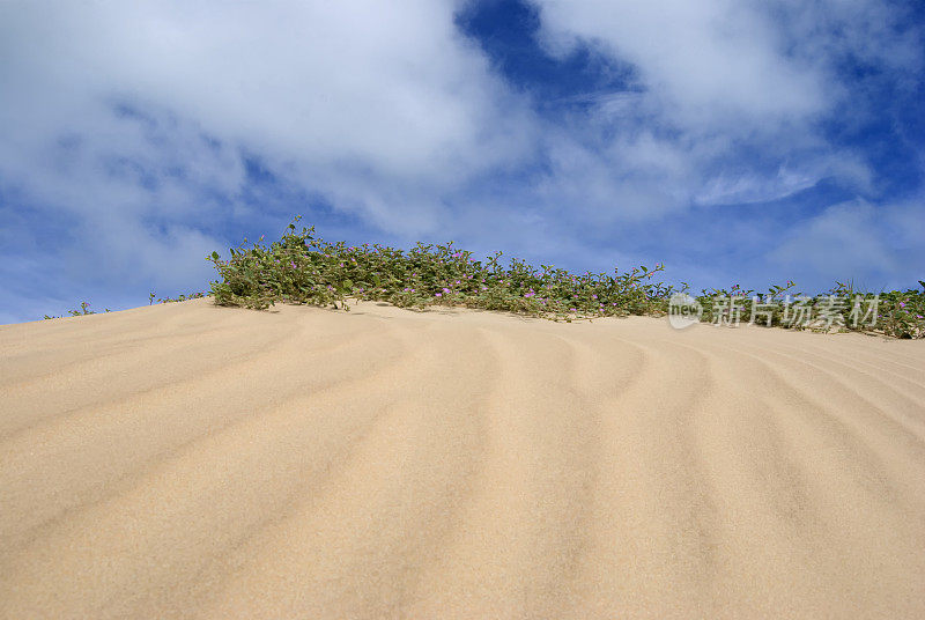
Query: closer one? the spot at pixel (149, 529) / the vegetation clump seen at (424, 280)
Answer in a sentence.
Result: Of the spot at pixel (149, 529) and the vegetation clump seen at (424, 280), nearest the camera position is the spot at pixel (149, 529).
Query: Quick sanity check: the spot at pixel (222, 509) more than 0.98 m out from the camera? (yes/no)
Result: yes
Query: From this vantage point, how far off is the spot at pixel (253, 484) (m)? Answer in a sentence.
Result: The distance from the camera to the spot at pixel (253, 484) is 1.42 m.
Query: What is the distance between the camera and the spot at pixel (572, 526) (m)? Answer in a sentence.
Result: The spot at pixel (572, 526) has a depth from the camera of 1.39 m.
